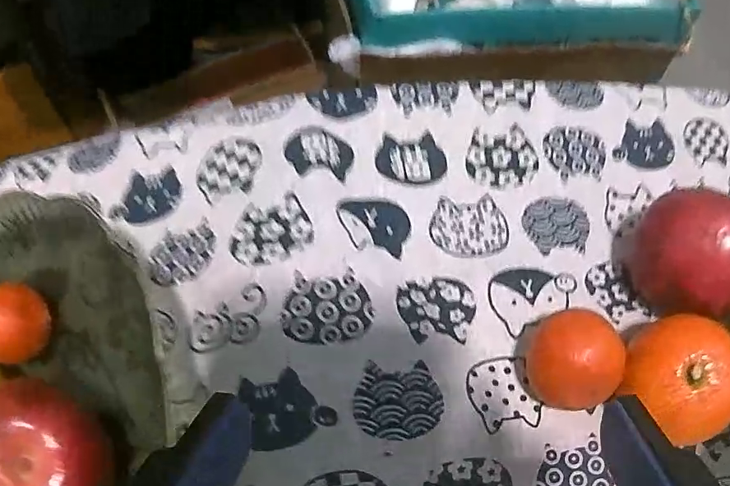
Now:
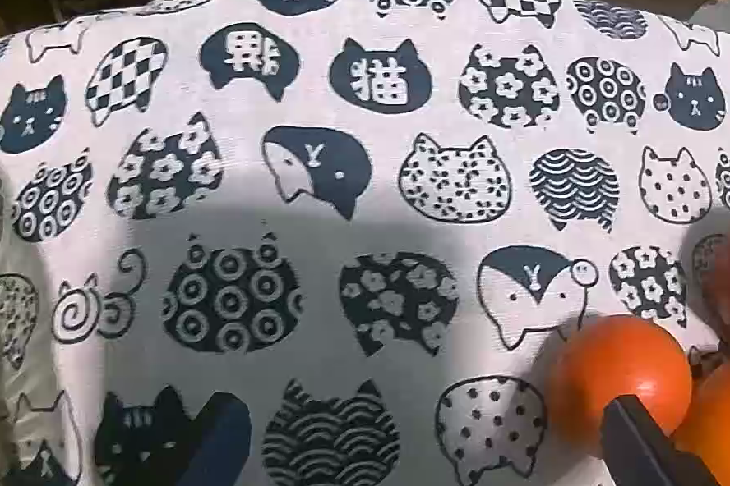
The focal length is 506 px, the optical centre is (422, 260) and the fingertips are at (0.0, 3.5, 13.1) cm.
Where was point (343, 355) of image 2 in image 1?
[402, 343]
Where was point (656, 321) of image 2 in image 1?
[623, 313]
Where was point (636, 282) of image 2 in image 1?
[607, 288]
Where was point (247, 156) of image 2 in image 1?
[328, 220]
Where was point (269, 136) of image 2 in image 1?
[340, 206]
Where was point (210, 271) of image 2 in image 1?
[312, 294]
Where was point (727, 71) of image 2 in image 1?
[673, 119]
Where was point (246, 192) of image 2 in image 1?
[331, 244]
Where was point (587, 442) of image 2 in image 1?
[570, 400]
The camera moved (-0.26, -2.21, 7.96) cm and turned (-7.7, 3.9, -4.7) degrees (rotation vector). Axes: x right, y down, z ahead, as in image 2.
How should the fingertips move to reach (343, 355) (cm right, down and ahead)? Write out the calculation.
In image 1: (402, 343)
Lens distortion: small
Corrected for the turn = (402, 343) rotated by (7.7, -3.9, 4.7) degrees = (364, 271)
Disparity in y = 271 − 355 = -84 px
Pixels from centre = 271 − 260 = 11 px
Depth = (focal length × move down − pixels from centre × move ahead) ÷ disparity = (506 × (-2.21) − 11 × 7.96) ÷ (-84) = (-1118.26 − 87.56) ÷ (-84) = -1205.82 ÷ (-84) = 14.4 cm
Right of the camera = (x − centre x) × depth ÷ focal length = (343 − 422) × 14.4 ÷ 506 = -2.2 cm
Down from the camera = (y − centre y) × depth ÷ focal length = (355 − 260) × 14.4 ÷ 506 = 2.7 cm
Offset = (right, down, depth) − fingertips = (-2.2, 2.7, 14.4) − (0.0, 3.5, 13.1) = (-2.2, -0.8, 1.3) cm
Would closing now pinch that exact spot? no
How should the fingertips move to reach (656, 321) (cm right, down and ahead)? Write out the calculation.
In image 1: (623, 313)
Lens distortion: significant, but it mostly cancels in the depth
Corrected for the turn = (623, 313) rotated by (7.7, -3.9, 4.7) degrees = (581, 259)
Disparity in x = 581 − 656 = -75 px
Pixels from centre = 581 − 422 = 159 px
Depth = (focal length × move right − pixels from centre × move ahead) ÷ disparity = (506 × (-0.26) − 159 × 7.96) ÷ (-75) = (-131.56 − 1265.64) ÷ (-75) = -1397.2 ÷ (-75) = 18.6 cm
Right of the camera ≈ 9.3 cm
Down from the camera ≈ 2.4 cm
Offset = (right, down, depth) − fingertips = (9.3, 2.4, 18.6) − (0.0, 3.5, 13.1) = (9.3, -1.1, 5.5) cm
Would closing now pinch that exact spot? no
